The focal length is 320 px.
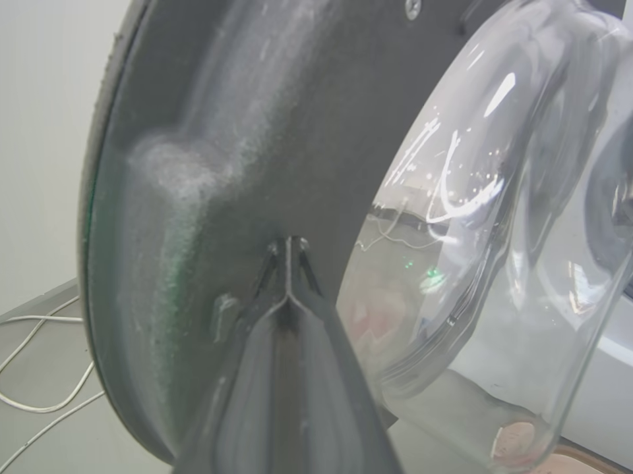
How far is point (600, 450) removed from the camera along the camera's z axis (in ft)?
1.789

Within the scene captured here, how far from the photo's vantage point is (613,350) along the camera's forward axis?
468 millimetres

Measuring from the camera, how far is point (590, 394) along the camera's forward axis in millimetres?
511

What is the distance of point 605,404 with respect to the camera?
1.659 feet

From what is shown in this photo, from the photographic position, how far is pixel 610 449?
0.534 metres
